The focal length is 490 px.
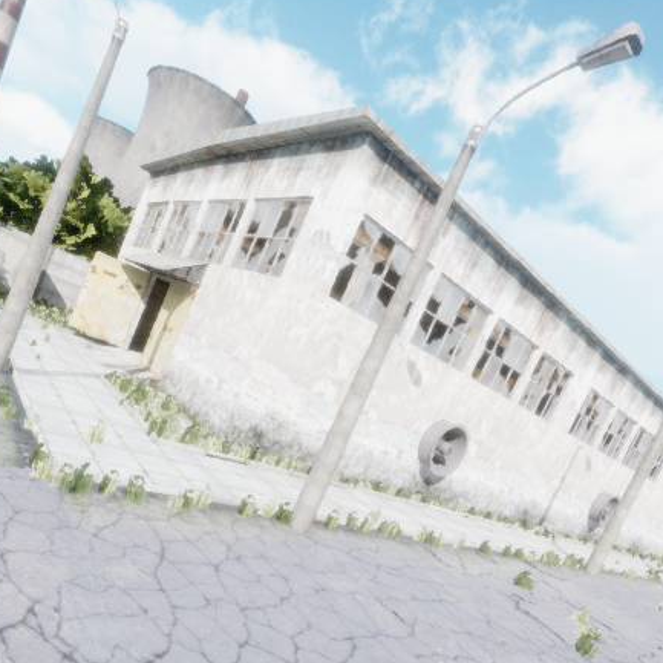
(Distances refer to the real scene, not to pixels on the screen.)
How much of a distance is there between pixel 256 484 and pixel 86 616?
7532 millimetres

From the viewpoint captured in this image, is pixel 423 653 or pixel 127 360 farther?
pixel 127 360

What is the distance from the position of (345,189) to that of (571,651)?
12446 mm

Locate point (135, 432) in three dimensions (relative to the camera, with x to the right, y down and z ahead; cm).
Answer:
(-496, 255, 1167)

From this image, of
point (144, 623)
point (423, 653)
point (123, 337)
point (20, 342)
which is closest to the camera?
point (144, 623)

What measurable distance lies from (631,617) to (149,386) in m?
18.5

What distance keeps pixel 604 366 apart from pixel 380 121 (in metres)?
19.4

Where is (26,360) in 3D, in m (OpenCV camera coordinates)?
(-9.30, 0.87, 13.96)

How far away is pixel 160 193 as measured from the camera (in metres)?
26.3

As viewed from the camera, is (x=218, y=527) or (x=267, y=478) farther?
(x=267, y=478)

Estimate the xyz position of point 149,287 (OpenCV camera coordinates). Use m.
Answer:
(-8.90, -2.11, 23.38)

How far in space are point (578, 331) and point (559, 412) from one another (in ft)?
13.4

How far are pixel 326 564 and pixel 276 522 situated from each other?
4.92 feet

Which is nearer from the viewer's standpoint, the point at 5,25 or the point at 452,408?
the point at 452,408

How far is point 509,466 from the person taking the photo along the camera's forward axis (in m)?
23.7

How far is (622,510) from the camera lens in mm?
20995

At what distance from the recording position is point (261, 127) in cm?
1834

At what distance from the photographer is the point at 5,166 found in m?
34.1

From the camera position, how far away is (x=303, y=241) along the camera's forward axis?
49.2 ft

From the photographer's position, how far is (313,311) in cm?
1466

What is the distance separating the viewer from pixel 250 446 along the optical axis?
14.2 metres

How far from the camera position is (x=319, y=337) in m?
15.0

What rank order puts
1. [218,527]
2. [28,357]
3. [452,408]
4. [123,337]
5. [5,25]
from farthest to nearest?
[5,25]
[123,337]
[452,408]
[28,357]
[218,527]
